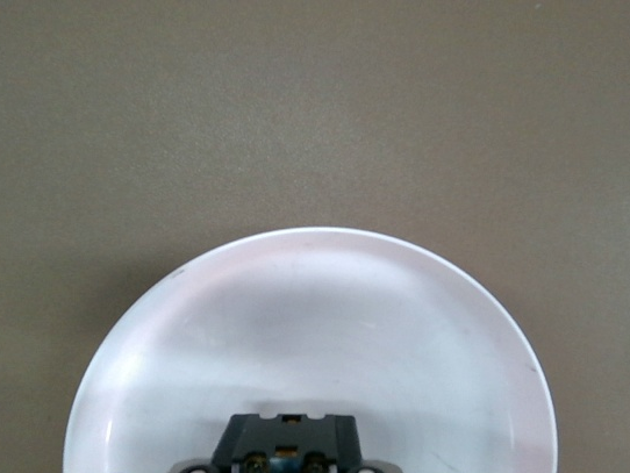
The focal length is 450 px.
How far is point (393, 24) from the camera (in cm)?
17.1
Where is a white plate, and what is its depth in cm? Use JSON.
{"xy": [315, 320], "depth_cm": 17.6}
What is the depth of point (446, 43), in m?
0.173
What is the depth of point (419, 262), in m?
0.169
